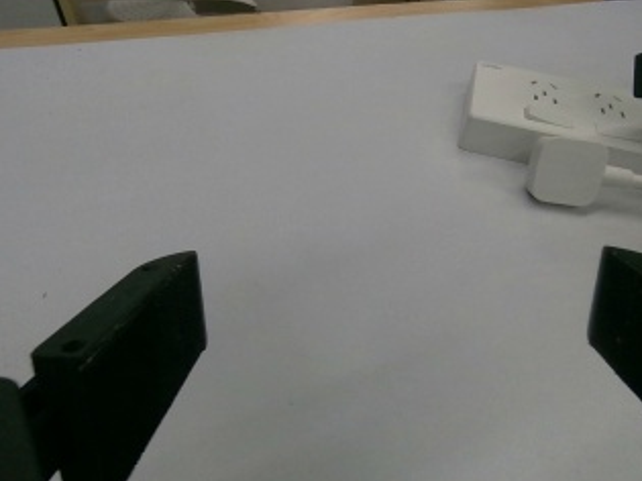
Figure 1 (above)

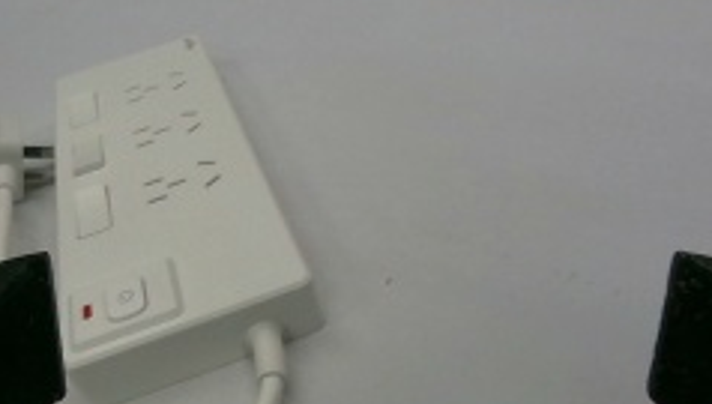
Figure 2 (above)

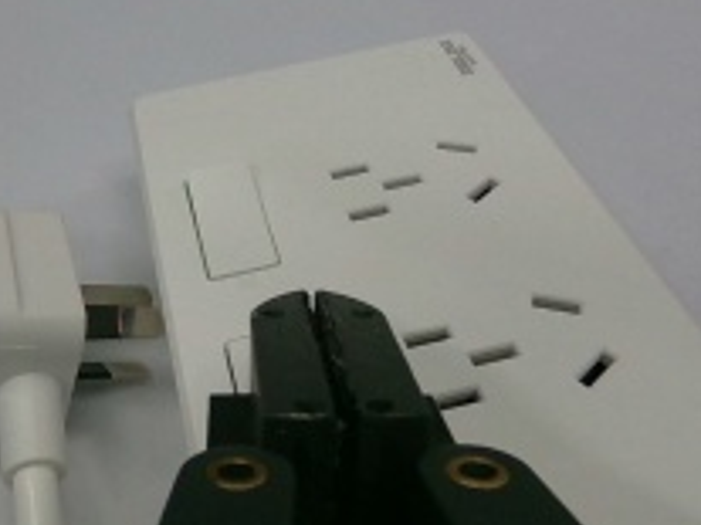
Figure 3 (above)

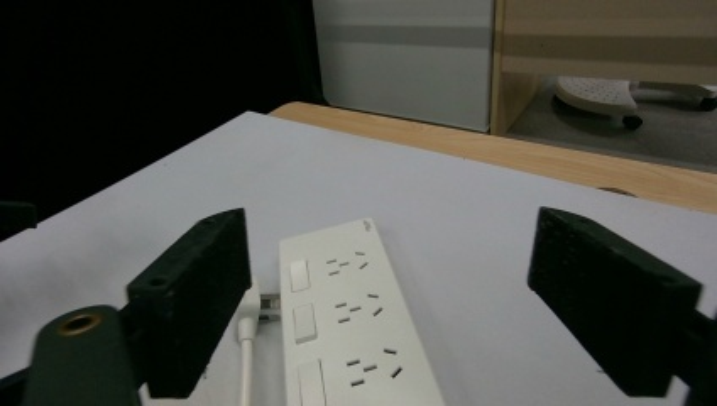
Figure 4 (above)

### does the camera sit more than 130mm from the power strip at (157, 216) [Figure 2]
Yep

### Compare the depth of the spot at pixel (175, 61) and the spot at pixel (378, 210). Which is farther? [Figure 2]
The spot at pixel (175, 61)

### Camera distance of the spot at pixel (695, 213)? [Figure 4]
Approx. 300mm

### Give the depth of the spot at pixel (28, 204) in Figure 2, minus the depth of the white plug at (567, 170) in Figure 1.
74mm

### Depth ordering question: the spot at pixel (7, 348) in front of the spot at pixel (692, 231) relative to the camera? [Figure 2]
Yep

